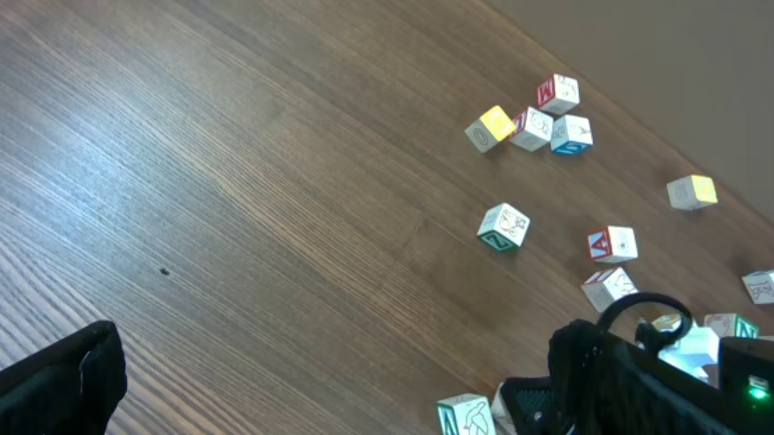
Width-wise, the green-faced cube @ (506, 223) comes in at 0.039 meters.
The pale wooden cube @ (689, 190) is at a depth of 0.495 meters.
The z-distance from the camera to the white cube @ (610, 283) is 0.414 meters.
